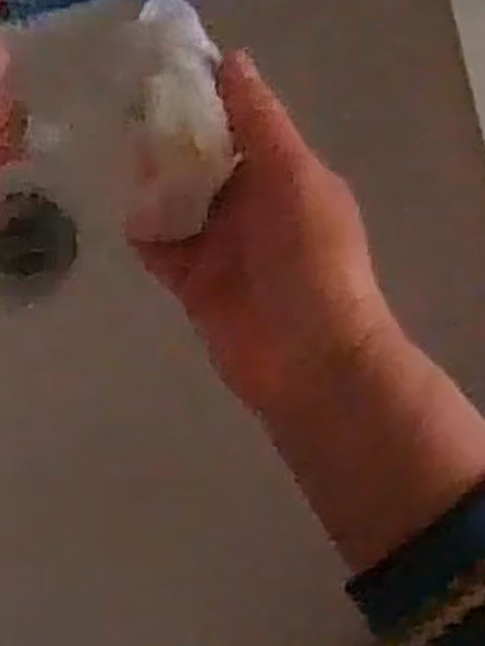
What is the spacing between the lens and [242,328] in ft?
1.088

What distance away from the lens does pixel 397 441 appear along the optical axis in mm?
304

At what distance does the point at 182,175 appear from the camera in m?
0.334

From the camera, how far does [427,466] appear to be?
0.300 metres

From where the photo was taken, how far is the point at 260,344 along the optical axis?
32.6 cm

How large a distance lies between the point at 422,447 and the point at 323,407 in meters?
0.035

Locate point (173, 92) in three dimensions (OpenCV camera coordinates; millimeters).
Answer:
(-24, -81, 327)

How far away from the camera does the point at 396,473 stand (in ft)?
1.004

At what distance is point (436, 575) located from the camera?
304 mm

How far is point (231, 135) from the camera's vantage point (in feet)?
1.085

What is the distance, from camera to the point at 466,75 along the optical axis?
412mm

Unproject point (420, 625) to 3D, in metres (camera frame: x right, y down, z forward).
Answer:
(0.057, 0.094, 0.308)

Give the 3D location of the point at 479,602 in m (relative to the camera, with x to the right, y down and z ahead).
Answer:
(0.073, 0.085, 0.297)
